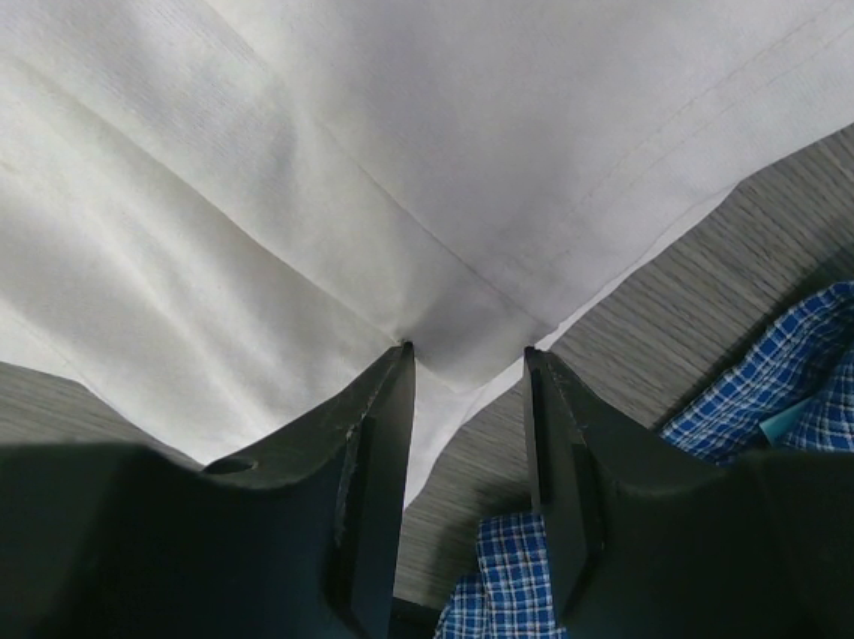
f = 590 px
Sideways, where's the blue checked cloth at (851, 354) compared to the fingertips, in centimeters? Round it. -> Right by 10 centimeters.
